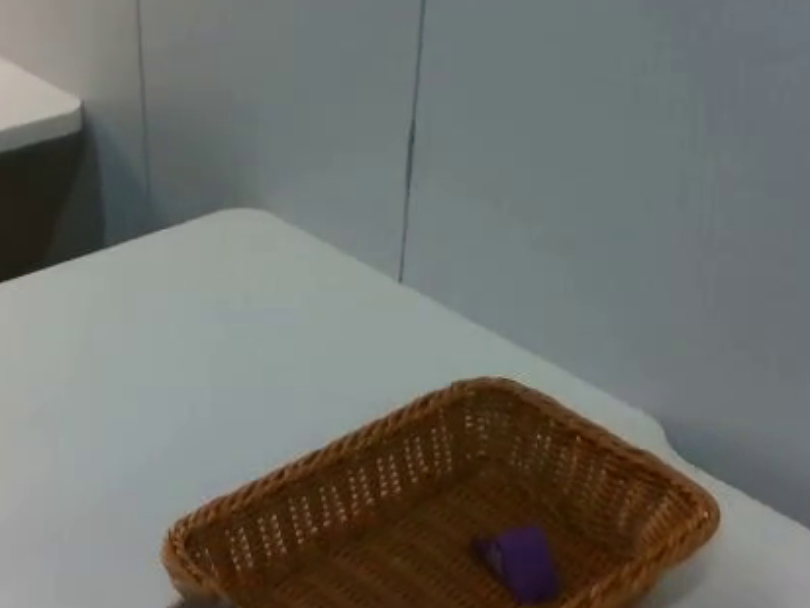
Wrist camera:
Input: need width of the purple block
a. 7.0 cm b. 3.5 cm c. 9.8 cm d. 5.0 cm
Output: b. 3.5 cm
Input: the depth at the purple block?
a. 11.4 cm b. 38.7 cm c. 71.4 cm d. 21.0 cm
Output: c. 71.4 cm
